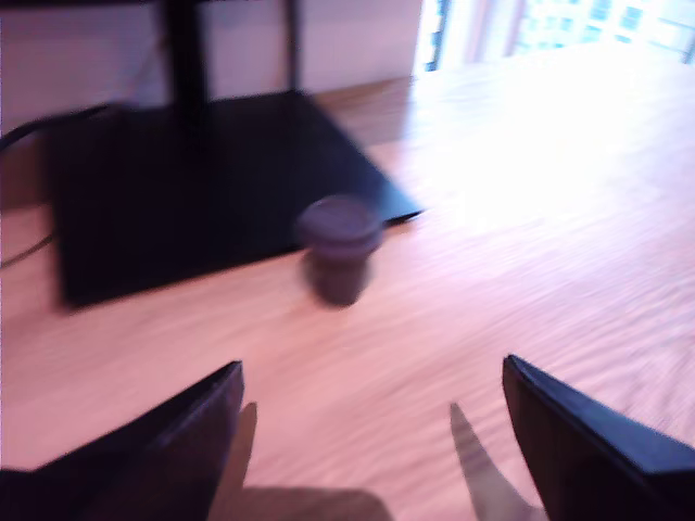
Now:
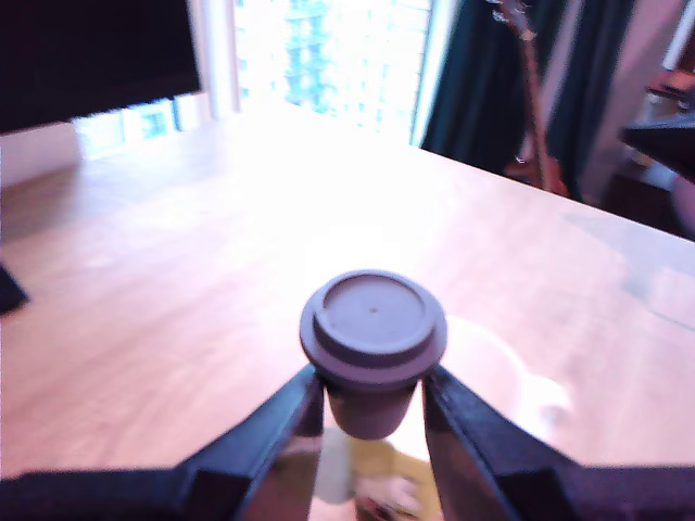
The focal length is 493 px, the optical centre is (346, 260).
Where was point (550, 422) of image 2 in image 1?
out of view
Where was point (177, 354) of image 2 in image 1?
[646, 329]
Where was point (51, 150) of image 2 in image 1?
[390, 56]
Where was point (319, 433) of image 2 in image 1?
on the gripper
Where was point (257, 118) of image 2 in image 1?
[593, 55]
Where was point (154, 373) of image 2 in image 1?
[627, 350]
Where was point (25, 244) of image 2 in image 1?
[385, 152]
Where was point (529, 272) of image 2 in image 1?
out of view
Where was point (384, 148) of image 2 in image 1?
out of view
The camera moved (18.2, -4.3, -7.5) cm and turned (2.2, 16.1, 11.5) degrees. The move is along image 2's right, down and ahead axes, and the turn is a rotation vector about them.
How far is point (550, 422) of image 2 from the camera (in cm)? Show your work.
Match in image 1: out of view, so can't triangulate
Depth by eye ≈ 23.5 cm
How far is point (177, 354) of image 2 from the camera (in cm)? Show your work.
Match in image 1: (646, 329)
Lens distortion: small
Corrected for the turn = (646, 329) rotated by (-2.2, -16.1, -11.5) degrees = (490, 298)
Parallax in x = 490 - 177 = 313 px
Pixels from centre = 490 - 346 = 144 px
Depth = (focal length × move right - pixels from centre × move ahead) / parallax = (493 × 18.2 - 144 × (-7.5)) / 313 = (8972.6 - (-1080)) / 313 = 10052.6 / 313 = 32.1 cm
